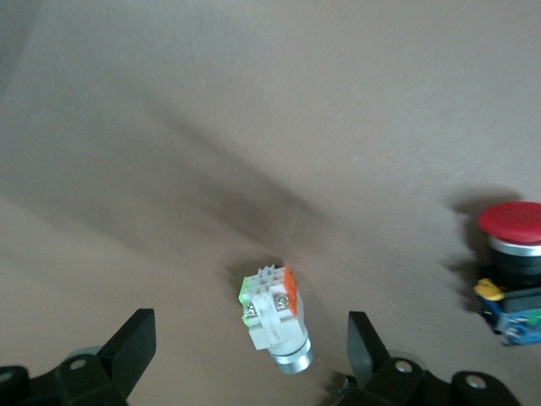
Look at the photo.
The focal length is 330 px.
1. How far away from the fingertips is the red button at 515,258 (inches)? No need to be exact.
6 inches
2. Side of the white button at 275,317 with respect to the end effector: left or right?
Right
